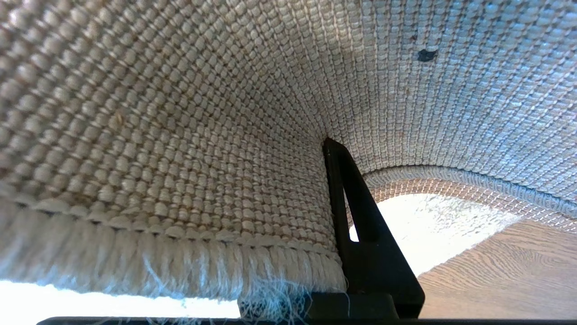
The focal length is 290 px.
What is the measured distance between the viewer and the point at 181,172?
0.261 ft

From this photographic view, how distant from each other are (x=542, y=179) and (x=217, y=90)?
0.158m

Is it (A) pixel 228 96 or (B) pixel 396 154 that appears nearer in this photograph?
(A) pixel 228 96

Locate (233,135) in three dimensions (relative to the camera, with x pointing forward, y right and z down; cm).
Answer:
(9.7, -1.8, -1.1)

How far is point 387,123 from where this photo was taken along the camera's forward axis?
137 mm

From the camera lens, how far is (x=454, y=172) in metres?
0.156

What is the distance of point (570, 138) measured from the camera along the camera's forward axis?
0.116 meters

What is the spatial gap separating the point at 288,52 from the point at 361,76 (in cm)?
3.3

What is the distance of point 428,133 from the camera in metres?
0.140

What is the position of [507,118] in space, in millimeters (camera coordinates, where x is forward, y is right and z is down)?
(119, 91, -21)

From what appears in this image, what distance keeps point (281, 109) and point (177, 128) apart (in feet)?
0.142

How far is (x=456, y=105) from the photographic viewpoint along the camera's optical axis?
0.121 metres

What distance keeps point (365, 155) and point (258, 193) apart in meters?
0.078

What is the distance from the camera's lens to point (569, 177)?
0.433 feet

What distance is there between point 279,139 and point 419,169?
0.088 metres

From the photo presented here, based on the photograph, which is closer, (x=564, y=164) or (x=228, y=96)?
(x=228, y=96)

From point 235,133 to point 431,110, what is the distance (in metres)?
0.087

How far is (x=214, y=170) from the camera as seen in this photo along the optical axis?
8.9cm

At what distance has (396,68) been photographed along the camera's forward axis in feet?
0.361

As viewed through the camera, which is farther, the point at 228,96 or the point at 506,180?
the point at 506,180

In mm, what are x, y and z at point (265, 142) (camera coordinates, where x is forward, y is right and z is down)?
(108, -8, -9)
